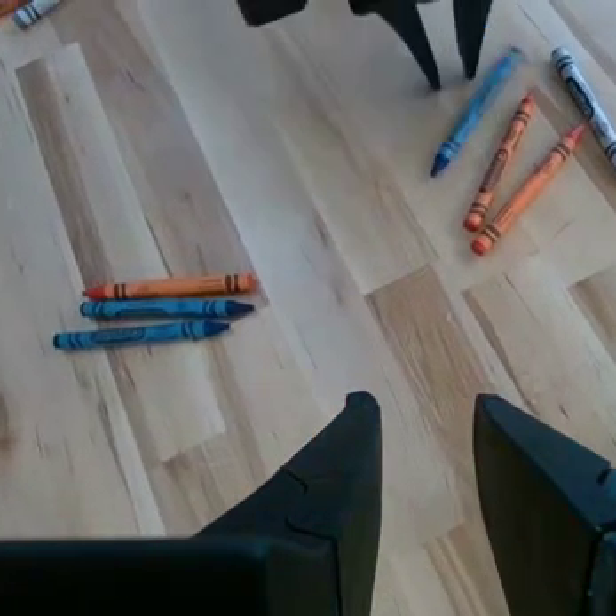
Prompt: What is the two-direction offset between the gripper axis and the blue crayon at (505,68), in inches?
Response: 2.4 to the right; 3.0 up

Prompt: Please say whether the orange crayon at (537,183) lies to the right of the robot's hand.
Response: Yes.

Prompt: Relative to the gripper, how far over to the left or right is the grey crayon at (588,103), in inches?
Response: 4.0 to the right

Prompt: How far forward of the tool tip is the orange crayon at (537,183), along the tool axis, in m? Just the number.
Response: 0.206

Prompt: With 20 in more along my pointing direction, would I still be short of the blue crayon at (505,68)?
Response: No.

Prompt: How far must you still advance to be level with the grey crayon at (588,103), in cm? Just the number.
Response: 23.3

